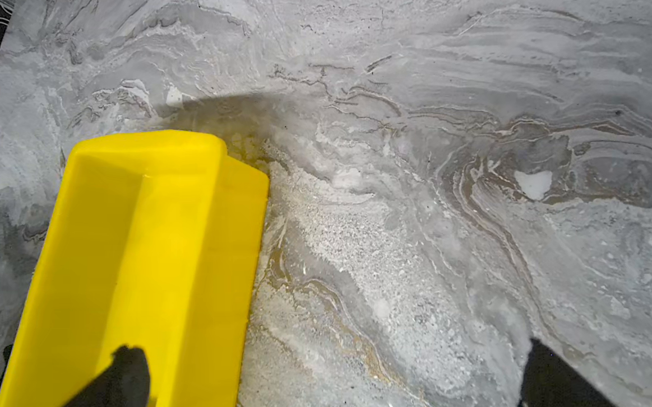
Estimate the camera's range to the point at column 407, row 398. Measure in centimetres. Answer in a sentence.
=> Looking through the camera, the point at column 407, row 398 is about 25.4 cm away.
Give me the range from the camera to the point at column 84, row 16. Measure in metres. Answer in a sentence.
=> Measured from the camera, the point at column 84, row 16 is 0.535 m away.
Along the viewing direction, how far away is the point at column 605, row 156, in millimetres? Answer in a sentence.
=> The point at column 605, row 156 lies at roughly 221 mm from the camera.
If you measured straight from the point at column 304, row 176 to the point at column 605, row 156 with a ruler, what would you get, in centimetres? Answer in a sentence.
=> The distance from the point at column 304, row 176 to the point at column 605, row 156 is 21.1 cm.
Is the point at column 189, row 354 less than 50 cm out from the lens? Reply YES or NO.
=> YES
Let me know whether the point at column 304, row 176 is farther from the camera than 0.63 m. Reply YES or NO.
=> NO
